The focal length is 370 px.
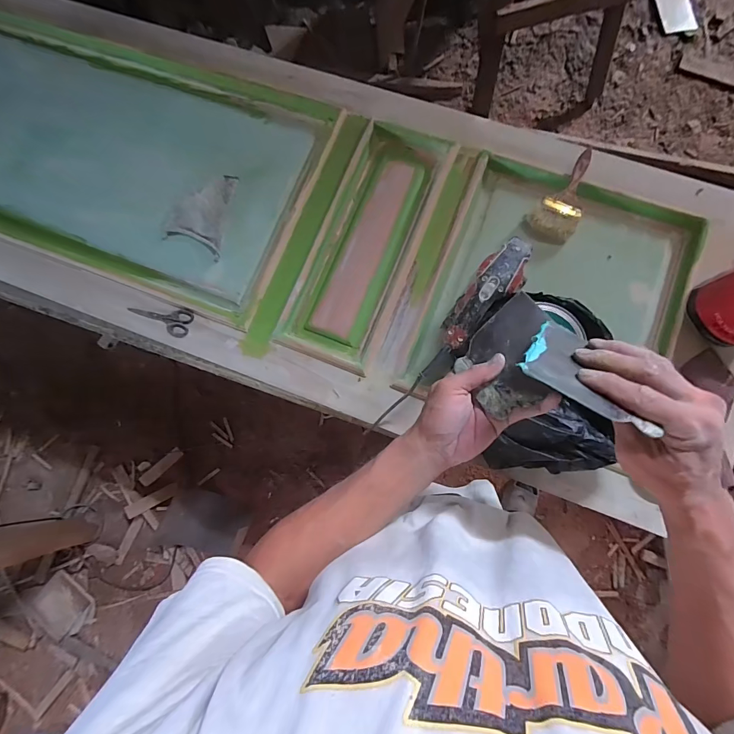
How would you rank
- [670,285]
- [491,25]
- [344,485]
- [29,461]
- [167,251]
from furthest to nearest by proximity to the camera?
1. [29,461]
2. [491,25]
3. [167,251]
4. [670,285]
5. [344,485]

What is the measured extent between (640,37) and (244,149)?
1955 mm

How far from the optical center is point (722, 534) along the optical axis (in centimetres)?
29.5

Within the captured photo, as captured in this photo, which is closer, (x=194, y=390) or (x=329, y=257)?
(x=329, y=257)

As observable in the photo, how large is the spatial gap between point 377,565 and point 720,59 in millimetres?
2550

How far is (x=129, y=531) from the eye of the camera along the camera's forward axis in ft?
5.010

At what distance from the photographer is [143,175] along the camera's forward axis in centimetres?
95.4

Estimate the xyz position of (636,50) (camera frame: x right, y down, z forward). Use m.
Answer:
(1.216, -1.414, 1.655)

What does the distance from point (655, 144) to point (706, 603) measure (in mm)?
2046

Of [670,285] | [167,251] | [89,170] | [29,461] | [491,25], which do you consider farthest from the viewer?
[29,461]

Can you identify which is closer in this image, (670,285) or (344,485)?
(344,485)

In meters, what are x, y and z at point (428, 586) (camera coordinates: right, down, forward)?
(0.048, 0.170, 0.275)

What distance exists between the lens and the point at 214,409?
1.679m

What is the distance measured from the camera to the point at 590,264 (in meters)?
0.804

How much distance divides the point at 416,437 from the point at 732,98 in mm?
2320

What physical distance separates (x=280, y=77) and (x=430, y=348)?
0.758 m

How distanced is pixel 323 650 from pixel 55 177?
1269 mm

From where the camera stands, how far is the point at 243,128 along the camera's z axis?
0.935 metres

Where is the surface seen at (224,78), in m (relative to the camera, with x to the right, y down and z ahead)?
(-0.347, -0.707, 0.968)

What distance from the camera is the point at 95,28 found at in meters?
1.025

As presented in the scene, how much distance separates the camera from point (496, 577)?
13.30 inches

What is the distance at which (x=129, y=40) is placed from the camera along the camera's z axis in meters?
1.009
